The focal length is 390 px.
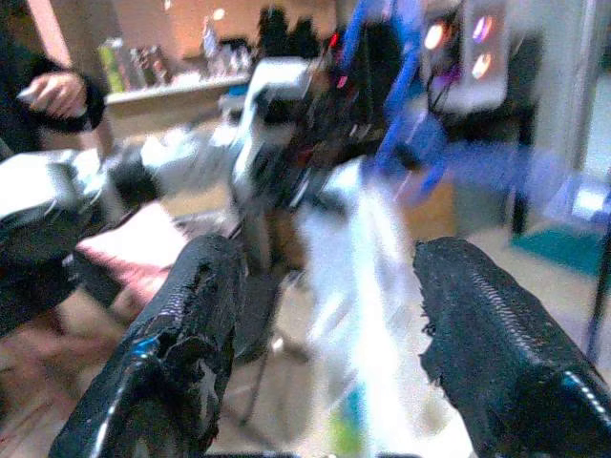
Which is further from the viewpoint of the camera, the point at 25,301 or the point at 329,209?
the point at 25,301

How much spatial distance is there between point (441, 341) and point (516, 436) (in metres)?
0.021

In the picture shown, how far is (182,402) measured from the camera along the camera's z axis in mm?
62

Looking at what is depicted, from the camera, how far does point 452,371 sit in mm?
73

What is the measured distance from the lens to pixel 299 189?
1.076 feet

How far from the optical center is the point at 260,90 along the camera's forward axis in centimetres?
32.0

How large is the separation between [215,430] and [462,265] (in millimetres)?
60

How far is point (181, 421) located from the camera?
6.2 cm

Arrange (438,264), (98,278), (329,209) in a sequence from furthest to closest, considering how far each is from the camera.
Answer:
(98,278) > (329,209) > (438,264)

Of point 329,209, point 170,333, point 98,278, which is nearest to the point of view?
point 170,333

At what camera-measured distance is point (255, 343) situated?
90.6 centimetres

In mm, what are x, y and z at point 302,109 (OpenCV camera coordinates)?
(-2, -102, 334)

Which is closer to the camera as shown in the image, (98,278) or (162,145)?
(162,145)

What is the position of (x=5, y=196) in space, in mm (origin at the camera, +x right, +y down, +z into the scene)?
(-243, -25, 310)

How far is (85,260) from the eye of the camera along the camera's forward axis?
2.917 feet

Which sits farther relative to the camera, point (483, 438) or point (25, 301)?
point (25, 301)

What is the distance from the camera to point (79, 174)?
35.7 cm

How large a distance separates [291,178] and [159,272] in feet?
2.240

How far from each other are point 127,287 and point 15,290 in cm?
25.1

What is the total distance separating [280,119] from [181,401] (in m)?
0.301

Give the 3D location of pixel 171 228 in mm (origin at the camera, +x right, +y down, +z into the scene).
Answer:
(-341, 6, 978)

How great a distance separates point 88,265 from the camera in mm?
889
